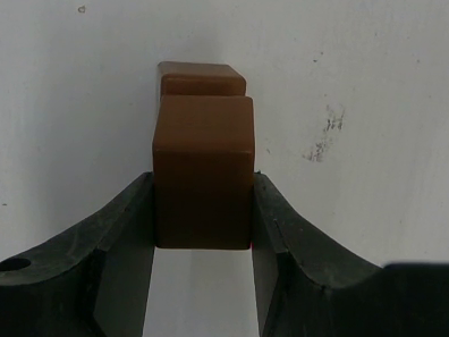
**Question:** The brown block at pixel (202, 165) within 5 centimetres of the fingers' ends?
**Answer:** yes

